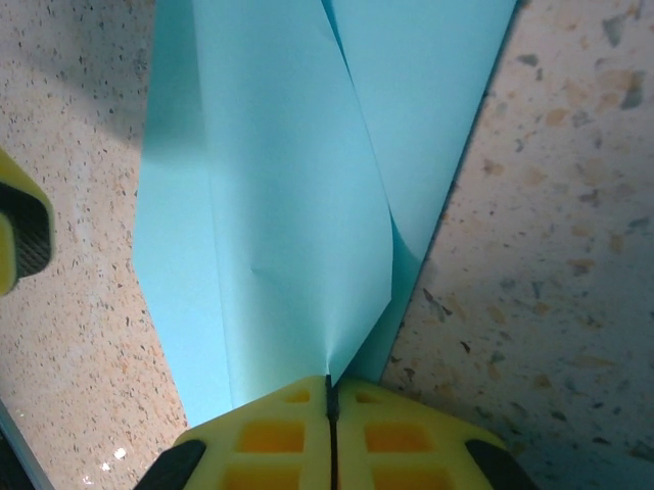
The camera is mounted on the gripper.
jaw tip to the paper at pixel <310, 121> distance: 6cm.
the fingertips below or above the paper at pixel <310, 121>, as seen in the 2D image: Below.
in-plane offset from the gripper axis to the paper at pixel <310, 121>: 1cm to the left, 6cm up.
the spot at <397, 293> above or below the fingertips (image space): Above.
